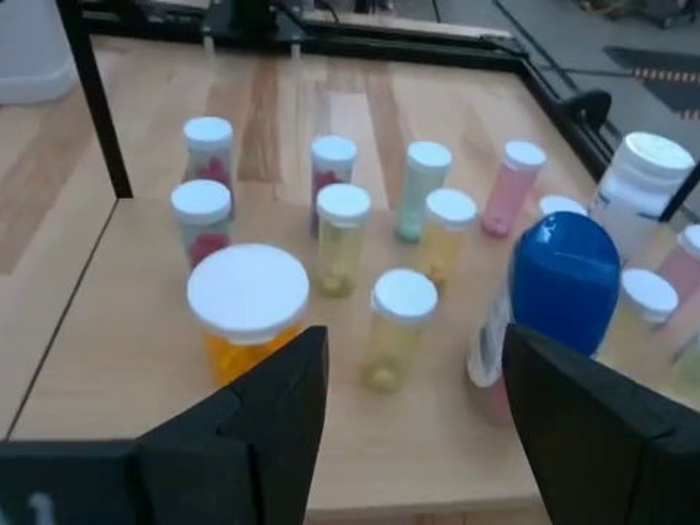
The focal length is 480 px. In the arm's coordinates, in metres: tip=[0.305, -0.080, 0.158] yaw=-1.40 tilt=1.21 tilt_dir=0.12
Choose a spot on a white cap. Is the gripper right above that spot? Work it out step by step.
White cap: at (248, 282)
Spot straight below the gripper: below the image
Gap right in the image ≈ -0.054 m
Gap up in the image ≈ 0.066 m
Image right, in the arm's axes = (cos(yaw), sin(yaw)) = (cos(-1.40), sin(-1.40)) = (0.170, -0.985)
Image up, in the arm's axes = (-sin(yaw), cos(yaw)) = (0.985, 0.170)
Move = gap right × image right + gap up × image up = -0.054 × (0.170, -0.985) + 0.066 × (0.985, 0.170) = (0.056, 0.064) m
Target = tip + move = (0.305, -0.080) + (0.056, 0.064) = (0.361, -0.016) m
Length of the move = √(0.056² + 0.064²) = 0.085 m
Lined up (within 0.02 m)? 0.085 ≥ 0.02, so no
